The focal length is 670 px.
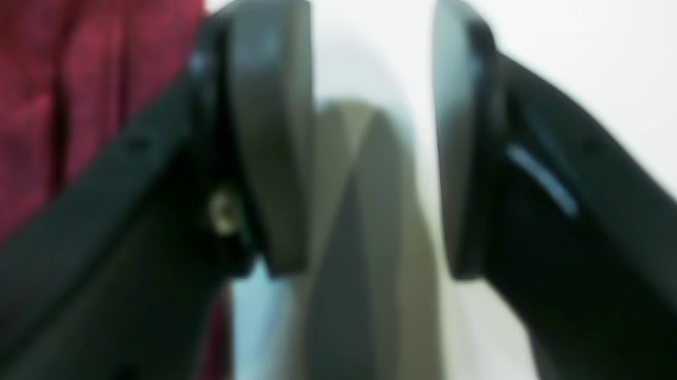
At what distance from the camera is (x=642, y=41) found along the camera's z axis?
0.136 m

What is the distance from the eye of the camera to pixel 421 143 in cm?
12.9

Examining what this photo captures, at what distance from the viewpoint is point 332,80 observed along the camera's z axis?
0.132m

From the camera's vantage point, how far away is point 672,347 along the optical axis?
0.058 m

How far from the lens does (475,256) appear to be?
0.094 meters

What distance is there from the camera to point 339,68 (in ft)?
0.436

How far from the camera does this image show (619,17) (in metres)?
0.137

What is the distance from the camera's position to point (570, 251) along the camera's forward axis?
0.073 meters

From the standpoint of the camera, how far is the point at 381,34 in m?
0.135
